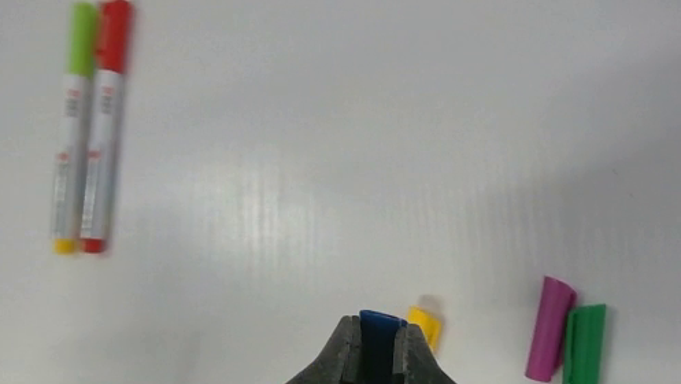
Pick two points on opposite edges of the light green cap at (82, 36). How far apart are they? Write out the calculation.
Actual size ≈ 4.1 cm
Endpoints: (79, 74), (86, 3)
Size in pixels = √((86 - 79)² + (74 - 3)²) = 71 px
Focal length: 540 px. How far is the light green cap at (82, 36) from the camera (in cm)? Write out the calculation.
Depth = focal length × actual size / size in pixels = 540 × 4.1 / 71 = 31.2 cm
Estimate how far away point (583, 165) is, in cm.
22.5
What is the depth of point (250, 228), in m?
0.265
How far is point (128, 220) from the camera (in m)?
0.286
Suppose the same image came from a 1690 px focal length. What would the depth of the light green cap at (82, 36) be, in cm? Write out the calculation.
Depth = focal length × actual size / size in pixels = 1690 × 4.1 / 71 = 97.6 cm
